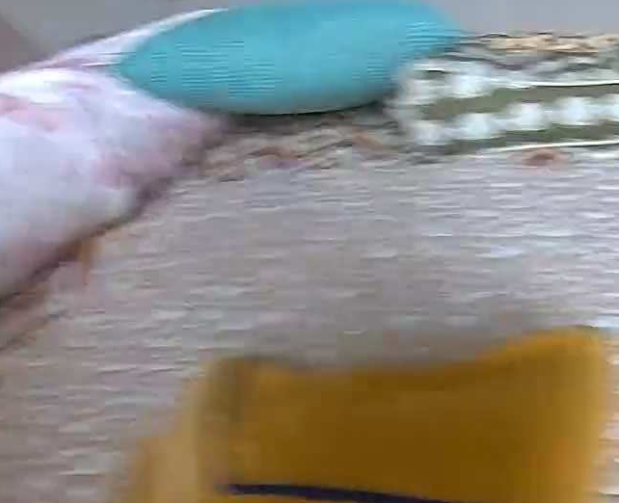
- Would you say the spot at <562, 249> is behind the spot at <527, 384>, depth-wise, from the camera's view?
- Yep.
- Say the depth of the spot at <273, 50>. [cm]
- Roughly 70.1 centimetres.
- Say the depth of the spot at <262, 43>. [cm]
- Roughly 70.9 centimetres.
